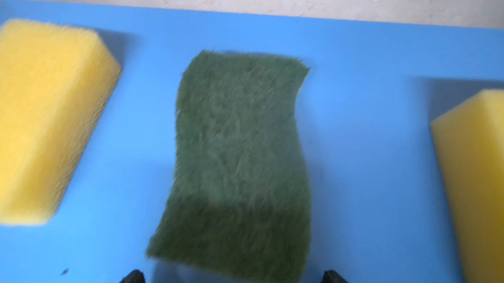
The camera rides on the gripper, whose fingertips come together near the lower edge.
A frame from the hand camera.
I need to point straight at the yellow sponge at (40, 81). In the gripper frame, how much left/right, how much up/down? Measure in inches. Left: 4.3 in, up: 3.0 in
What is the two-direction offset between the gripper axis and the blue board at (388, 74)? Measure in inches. Right: 4.2 in, up: 3.1 in
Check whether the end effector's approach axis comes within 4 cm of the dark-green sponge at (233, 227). Yep
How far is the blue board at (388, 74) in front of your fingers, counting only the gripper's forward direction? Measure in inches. 3.2 in
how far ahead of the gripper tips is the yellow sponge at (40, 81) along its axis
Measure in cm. 6.1 cm
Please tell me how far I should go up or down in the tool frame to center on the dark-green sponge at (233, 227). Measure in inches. Up: 1.0 in
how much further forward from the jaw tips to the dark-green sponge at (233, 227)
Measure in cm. 0.6 cm
